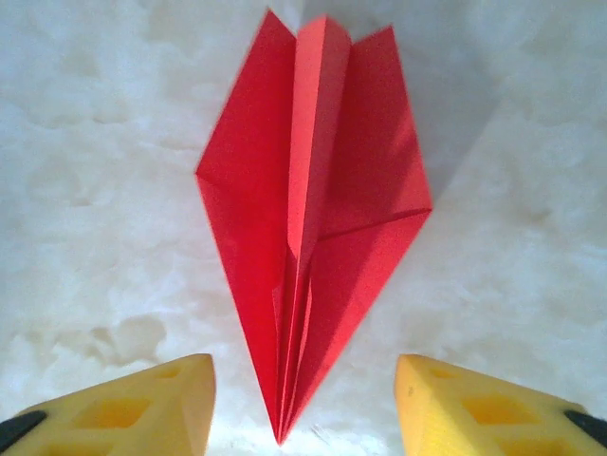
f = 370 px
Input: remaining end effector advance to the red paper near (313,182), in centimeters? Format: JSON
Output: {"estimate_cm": 9}
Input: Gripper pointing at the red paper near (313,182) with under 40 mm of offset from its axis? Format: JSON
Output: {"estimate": true}
